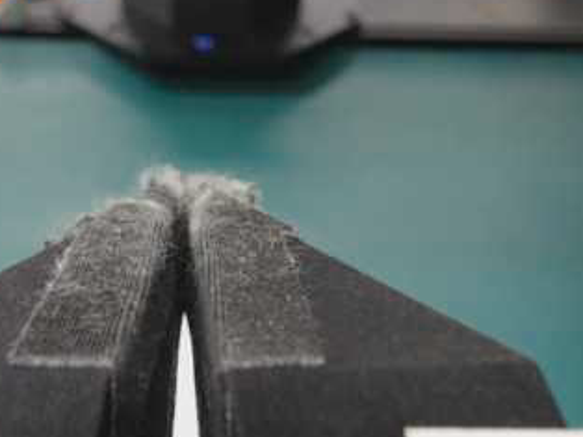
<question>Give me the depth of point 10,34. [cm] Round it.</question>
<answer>78 cm.</answer>
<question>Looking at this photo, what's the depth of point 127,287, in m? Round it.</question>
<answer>0.11 m.</answer>
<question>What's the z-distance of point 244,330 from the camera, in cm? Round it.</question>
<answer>10 cm.</answer>
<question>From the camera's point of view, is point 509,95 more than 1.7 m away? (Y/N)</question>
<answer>N.</answer>
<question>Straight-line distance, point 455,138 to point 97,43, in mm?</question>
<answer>238 mm.</answer>
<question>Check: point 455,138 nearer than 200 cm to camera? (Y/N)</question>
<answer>Y.</answer>
